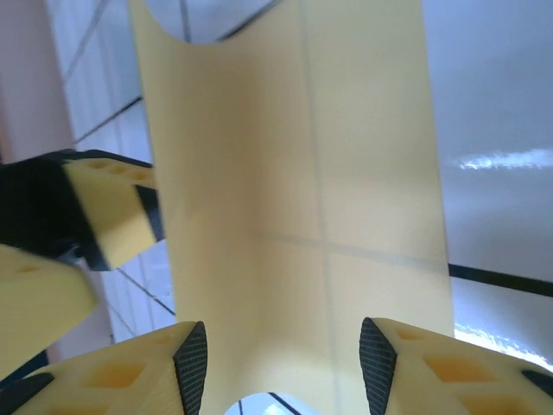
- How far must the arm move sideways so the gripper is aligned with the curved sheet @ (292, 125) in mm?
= 5 right
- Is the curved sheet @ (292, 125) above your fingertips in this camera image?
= yes
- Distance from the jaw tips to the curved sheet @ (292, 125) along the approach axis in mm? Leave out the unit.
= 79
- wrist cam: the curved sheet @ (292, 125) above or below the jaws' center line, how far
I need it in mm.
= 40 up
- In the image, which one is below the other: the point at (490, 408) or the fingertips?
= the point at (490, 408)
